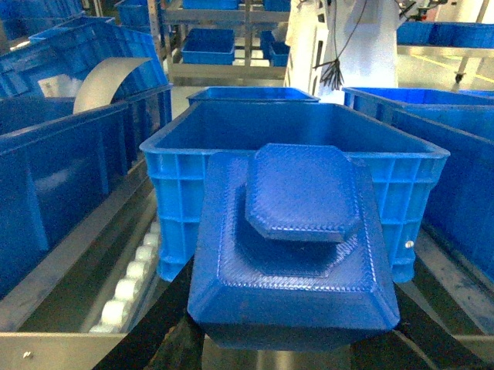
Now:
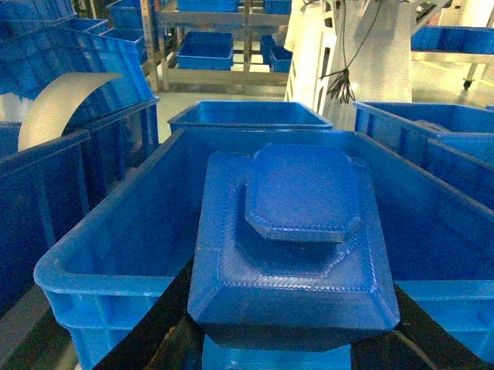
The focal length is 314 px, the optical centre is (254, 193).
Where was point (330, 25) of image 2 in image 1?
[323, 21]
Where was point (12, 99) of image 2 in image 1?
[64, 78]
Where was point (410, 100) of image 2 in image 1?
[395, 86]
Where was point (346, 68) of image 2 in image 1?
[337, 59]
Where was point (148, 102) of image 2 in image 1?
[165, 87]
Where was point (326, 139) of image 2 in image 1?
[314, 108]
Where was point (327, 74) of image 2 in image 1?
[320, 64]
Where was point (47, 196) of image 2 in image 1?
[103, 146]
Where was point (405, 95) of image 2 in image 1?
[391, 82]
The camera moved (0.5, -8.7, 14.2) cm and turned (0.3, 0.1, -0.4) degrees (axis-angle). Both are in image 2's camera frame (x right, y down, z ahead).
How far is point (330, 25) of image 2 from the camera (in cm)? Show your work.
In image 1: (323, 21)
Lens distortion: small
Corrected for the turn = (323, 21) rotated by (-0.3, -0.1, 0.4) degrees = (323, 24)
Parallax in x = 323 − 330 = -7 px, too small to triangulate
Depth ≈ 114.8 cm
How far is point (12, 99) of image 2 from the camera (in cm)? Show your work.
In image 1: (64, 78)
Lens distortion: small
Corrected for the turn = (64, 78) rotated by (-0.3, -0.1, 0.4) degrees = (64, 78)
Parallax in x = 64 − 12 = 52 px
Pixels from centre = 64 − 254 = -190 px
Depth = (focal length × move right − pixels from centre × move ahead) ÷ parallax = (314 × 0.5 − (-190) × 14.2) ÷ 52 = (157 − (-2698)) ÷ 52 = 2855 ÷ 52 = 54.9 cm
